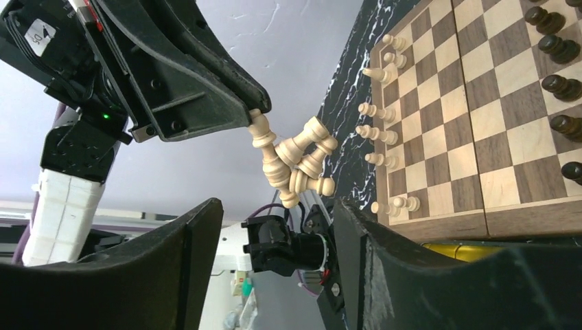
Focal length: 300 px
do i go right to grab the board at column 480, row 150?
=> Yes
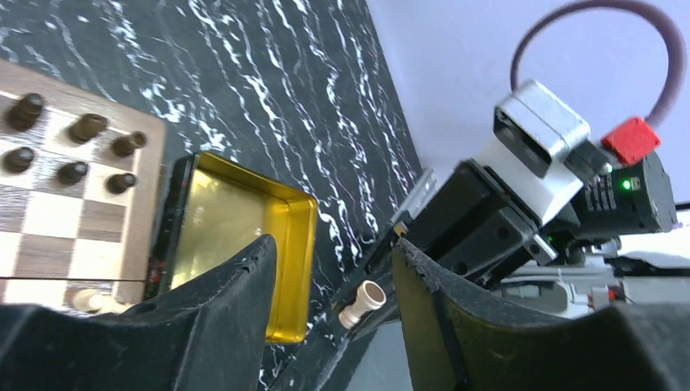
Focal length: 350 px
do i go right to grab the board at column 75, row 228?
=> No
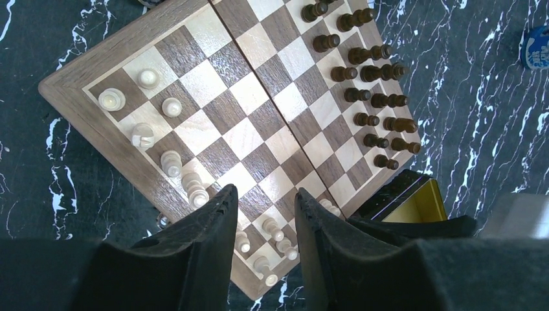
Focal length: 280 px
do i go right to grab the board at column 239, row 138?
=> No
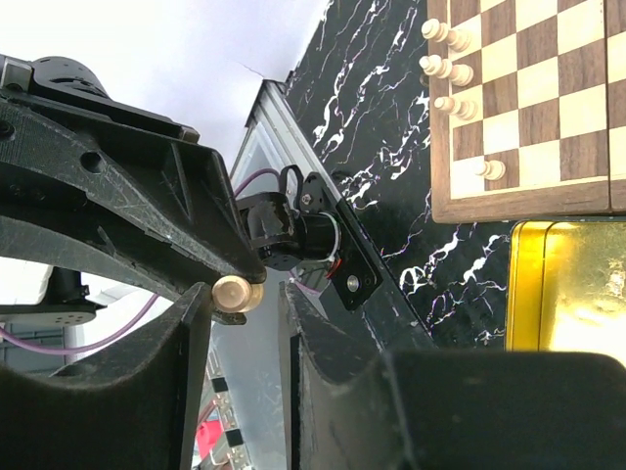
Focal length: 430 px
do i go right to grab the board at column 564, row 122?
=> Yes
